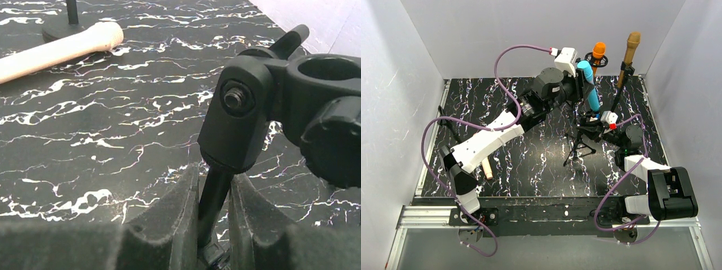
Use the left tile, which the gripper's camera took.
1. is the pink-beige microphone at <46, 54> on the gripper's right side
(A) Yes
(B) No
(B) No
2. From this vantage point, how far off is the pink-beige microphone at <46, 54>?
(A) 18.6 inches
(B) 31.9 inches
(A) 18.6 inches
